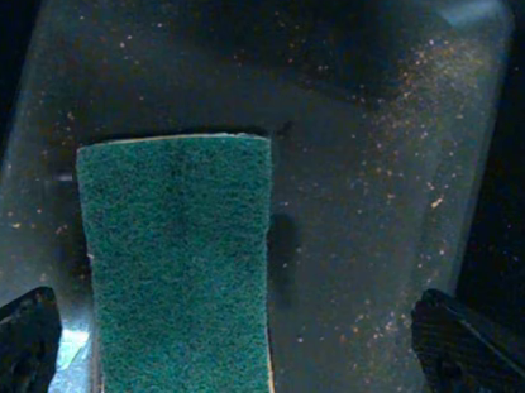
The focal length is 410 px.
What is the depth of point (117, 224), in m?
0.127
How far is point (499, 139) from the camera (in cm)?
15.6
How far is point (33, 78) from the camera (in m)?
0.135
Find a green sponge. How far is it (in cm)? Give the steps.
Location: (176, 253)
Edge pixels: (91, 263), (266, 263)
Apparent span = 266 − 91 = 175 px
Real span ≈ 5.5 cm
Depth = focal length × real span ÷ apparent span = 410 × 5.5 ÷ 175 = 12.9 cm
